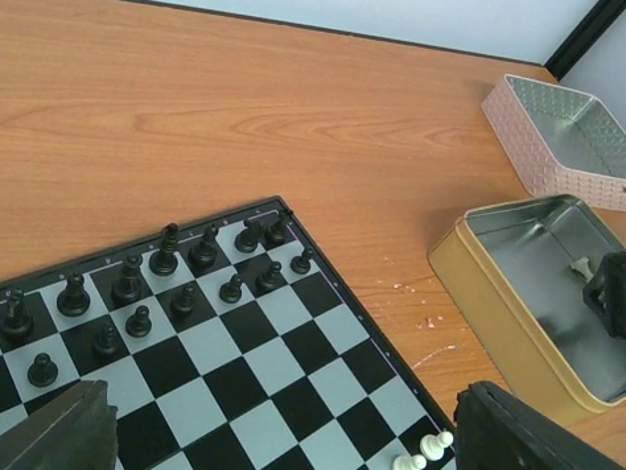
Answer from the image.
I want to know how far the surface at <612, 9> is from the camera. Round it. 83 centimetres
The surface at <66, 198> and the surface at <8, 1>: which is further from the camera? The surface at <8, 1>
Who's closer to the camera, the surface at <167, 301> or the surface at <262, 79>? The surface at <167, 301>
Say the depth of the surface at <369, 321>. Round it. 39 centimetres
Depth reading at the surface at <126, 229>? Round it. 38 centimetres
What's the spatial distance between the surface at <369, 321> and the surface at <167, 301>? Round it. 15 centimetres
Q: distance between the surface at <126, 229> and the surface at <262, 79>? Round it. 26 centimetres
